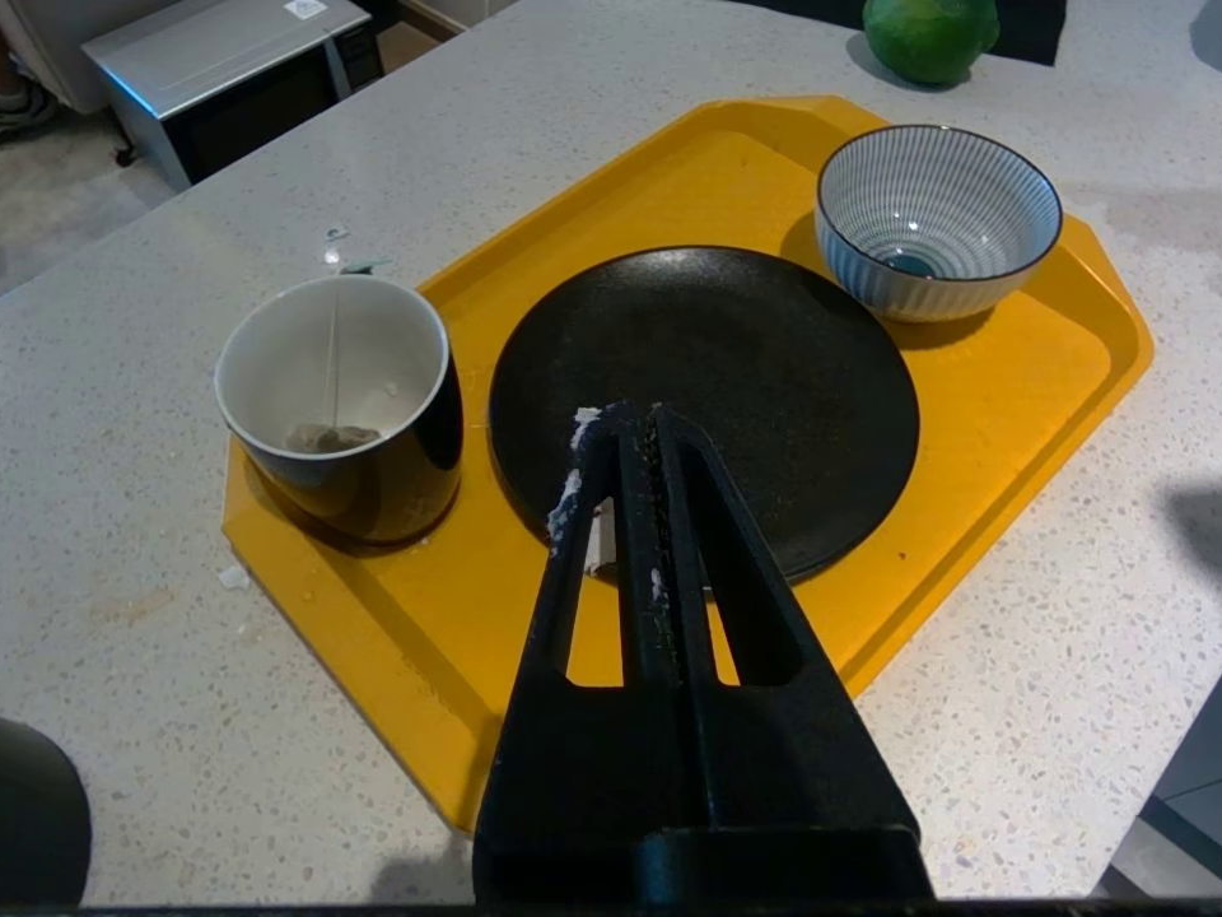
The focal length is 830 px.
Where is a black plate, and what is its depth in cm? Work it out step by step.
Location: (704, 344)
Endpoints: (496, 363), (918, 442)
Size in pixels = √((918 - 496)² + (442 - 363)²) = 429 px
Real size ≈ 20.4 cm
Distance = focal length × real size / size in pixels = 830 × 20.4 / 429 = 39.5 cm
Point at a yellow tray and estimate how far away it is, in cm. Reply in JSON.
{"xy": [1035, 368], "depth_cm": 42.2}
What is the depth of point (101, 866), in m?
0.317
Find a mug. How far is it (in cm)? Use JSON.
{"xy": [340, 405], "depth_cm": 37.2}
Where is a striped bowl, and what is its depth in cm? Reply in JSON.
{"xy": [934, 219], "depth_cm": 45.4}
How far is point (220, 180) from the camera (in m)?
0.533
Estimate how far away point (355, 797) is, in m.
0.327
